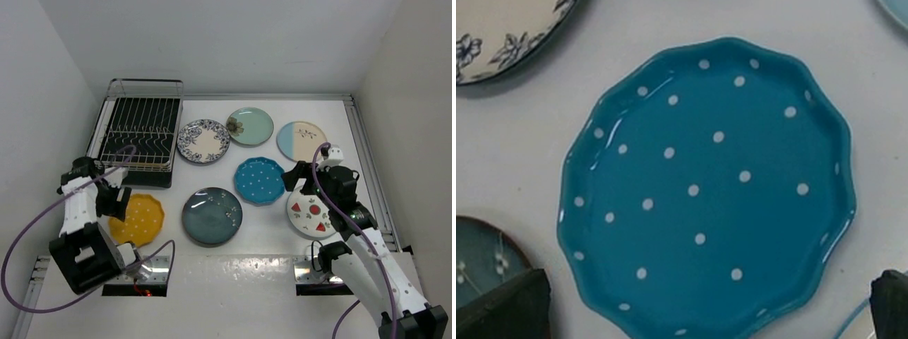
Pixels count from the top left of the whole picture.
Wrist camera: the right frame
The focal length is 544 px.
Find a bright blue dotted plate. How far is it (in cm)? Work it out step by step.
Pixel: (707, 190)
Endpoints: (631, 337), (780, 54)
Span in pixels = sqrt((780 - 631)**2 + (337 - 54)**2) = 320 px
Actual span ~ 19.3 cm
Distance from the camera = focal length * actual span / span in pixels = 544 * 19.3 / 320 = 32.8 cm
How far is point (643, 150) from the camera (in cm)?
36.9
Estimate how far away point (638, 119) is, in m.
0.376
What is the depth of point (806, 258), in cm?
30.9
